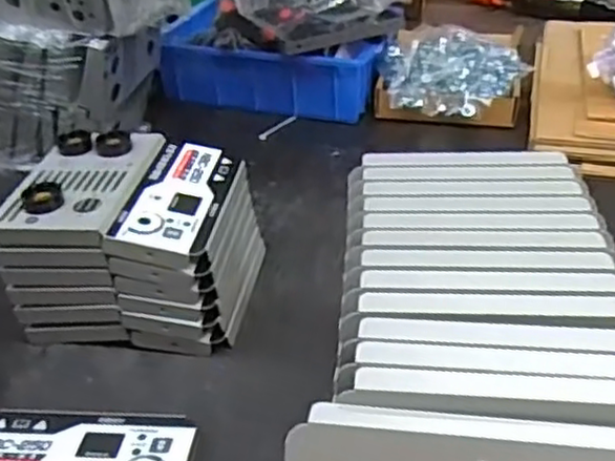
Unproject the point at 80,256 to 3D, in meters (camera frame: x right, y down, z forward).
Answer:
(-0.171, 0.020, 0.555)

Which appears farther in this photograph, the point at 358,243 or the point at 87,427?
the point at 87,427

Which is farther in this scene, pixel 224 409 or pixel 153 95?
pixel 153 95

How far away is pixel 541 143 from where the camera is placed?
820mm

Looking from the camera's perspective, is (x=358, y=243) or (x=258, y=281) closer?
(x=358, y=243)

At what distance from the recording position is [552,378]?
341 millimetres

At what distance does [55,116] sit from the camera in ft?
2.68

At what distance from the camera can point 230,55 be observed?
0.94 metres

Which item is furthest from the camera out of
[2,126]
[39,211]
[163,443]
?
[2,126]

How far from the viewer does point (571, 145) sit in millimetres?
811

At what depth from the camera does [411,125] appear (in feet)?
3.05

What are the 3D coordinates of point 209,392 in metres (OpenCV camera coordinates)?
(-0.073, 0.120, 0.548)

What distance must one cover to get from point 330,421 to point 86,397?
29.9 cm

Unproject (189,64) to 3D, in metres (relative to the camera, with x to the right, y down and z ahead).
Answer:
(-0.156, -0.219, 0.969)

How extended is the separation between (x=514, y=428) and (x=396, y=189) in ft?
0.63

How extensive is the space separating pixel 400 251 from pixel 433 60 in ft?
1.82

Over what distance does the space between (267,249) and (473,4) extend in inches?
32.44

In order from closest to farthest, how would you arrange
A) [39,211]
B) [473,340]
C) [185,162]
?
[473,340] → [39,211] → [185,162]

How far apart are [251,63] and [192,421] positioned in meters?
0.55

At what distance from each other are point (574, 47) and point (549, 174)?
2.002 ft

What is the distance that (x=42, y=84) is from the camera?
79.9 cm

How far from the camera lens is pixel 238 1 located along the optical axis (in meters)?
0.85

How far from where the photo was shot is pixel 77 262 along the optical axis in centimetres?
55.9
